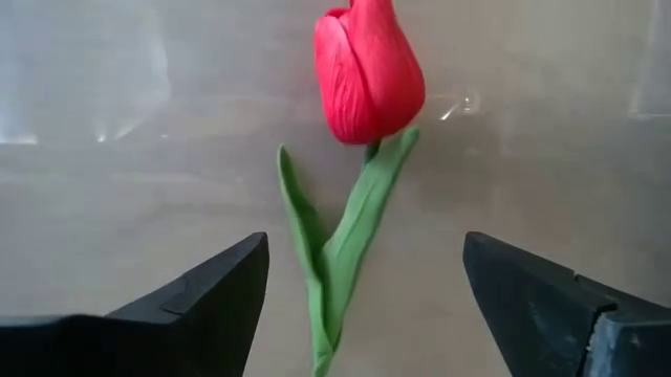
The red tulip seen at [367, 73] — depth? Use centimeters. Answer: 9.8 centimeters
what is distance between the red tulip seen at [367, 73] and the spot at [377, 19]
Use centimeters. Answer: 1.6 centimeters
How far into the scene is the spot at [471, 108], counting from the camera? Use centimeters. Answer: 12.8 centimeters
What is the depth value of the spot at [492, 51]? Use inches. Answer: 4.8 inches
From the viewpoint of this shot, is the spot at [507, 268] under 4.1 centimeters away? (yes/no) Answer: No
